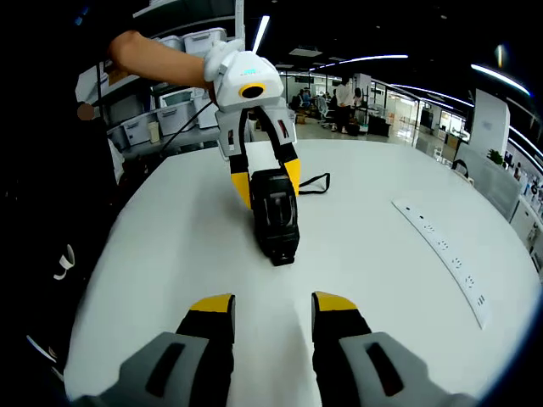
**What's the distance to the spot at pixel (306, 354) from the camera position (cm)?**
It's about 11.4 centimetres away.

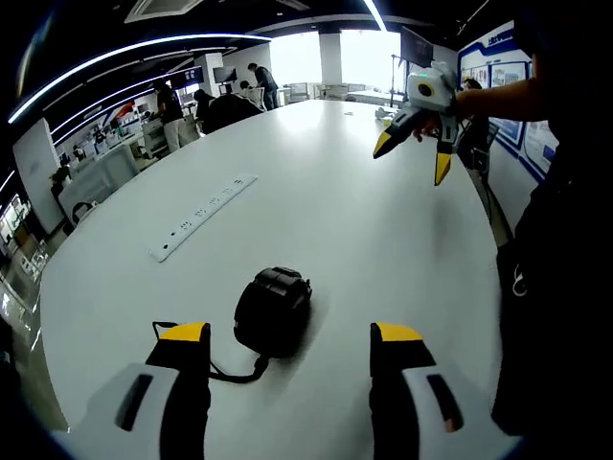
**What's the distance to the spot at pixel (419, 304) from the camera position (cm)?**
It's about 21.5 centimetres away.

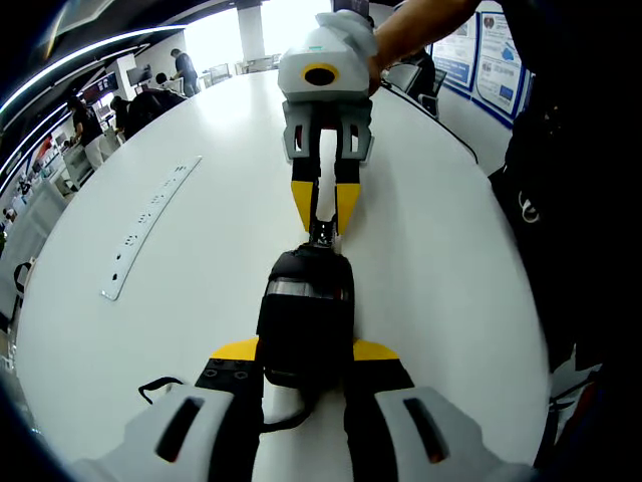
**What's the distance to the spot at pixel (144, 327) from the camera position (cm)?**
It's about 15.2 centimetres away.

